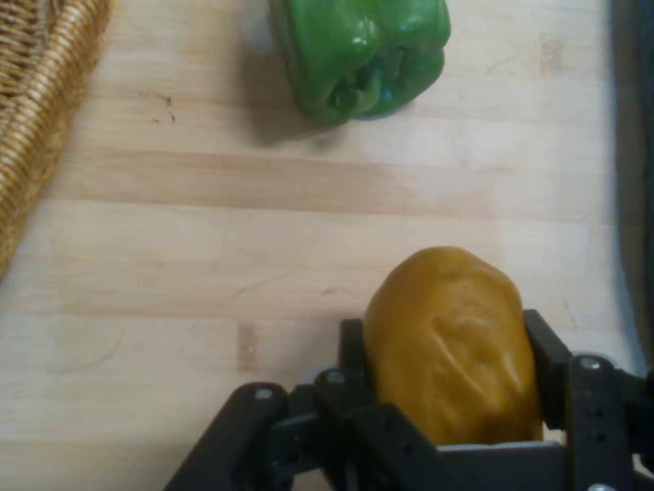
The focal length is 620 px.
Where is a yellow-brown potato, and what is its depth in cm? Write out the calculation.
Location: (455, 343)
Edges: (368, 357), (527, 338)
Size in pixels = √((527 − 368)² + (357 − 338)²) = 160 px
Physical size ≈ 4.1 cm
Distance from the camera = focal length × physical size / size in pixels = 620 × 4.1 / 160 = 15.9 cm
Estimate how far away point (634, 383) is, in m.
0.138
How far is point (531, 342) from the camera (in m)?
0.163
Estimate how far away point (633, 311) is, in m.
0.271
